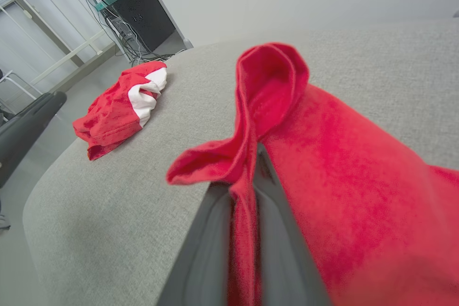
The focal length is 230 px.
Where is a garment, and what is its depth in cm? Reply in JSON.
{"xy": [118, 115], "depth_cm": 31.6}
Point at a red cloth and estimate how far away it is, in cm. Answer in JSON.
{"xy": [427, 234], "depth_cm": 10.3}
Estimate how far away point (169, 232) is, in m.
0.194
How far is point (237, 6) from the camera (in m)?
0.738
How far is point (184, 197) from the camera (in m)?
0.210
